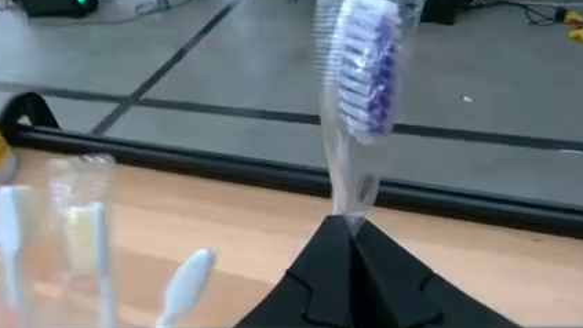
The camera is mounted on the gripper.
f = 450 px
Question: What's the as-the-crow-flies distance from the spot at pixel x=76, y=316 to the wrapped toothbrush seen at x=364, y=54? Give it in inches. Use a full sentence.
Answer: Between the spot at pixel x=76, y=316 and the wrapped toothbrush seen at x=364, y=54, the distance is 13.2 in.

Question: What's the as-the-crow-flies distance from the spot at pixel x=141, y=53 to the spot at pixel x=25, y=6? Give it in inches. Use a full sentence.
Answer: Between the spot at pixel x=141, y=53 and the spot at pixel x=25, y=6, the distance is 49.9 in.

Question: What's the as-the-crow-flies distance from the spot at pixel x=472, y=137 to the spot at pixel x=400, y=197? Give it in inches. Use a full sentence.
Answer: Between the spot at pixel x=472, y=137 and the spot at pixel x=400, y=197, the distance is 62.2 in.

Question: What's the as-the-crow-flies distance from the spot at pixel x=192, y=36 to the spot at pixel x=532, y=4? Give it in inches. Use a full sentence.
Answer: Between the spot at pixel x=192, y=36 and the spot at pixel x=532, y=4, the distance is 84.6 in.

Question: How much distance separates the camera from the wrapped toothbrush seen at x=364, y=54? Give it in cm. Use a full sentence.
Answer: The camera is separated from the wrapped toothbrush seen at x=364, y=54 by 9.5 cm.

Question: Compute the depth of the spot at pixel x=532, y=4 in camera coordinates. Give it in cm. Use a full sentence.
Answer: The spot at pixel x=532, y=4 appears at a camera distance of 274.4 cm.

